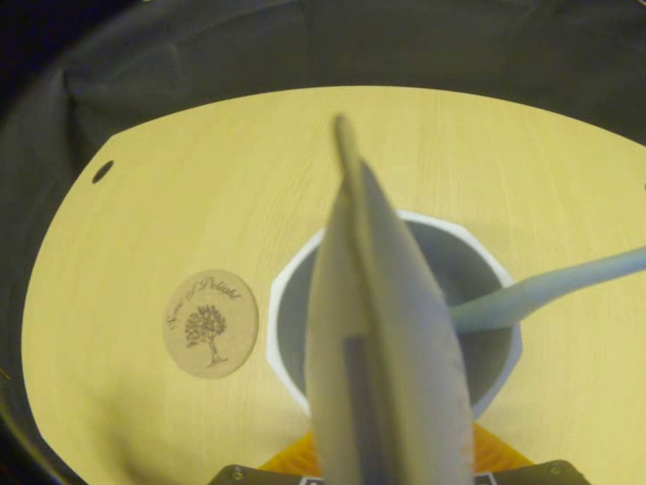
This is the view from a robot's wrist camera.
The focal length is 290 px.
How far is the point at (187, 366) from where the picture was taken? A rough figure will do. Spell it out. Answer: Nineteen centimetres
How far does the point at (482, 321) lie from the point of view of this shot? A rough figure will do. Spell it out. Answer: Seven centimetres
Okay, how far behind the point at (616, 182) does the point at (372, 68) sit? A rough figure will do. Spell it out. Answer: Twenty centimetres
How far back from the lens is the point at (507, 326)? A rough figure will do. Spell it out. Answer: Seven centimetres
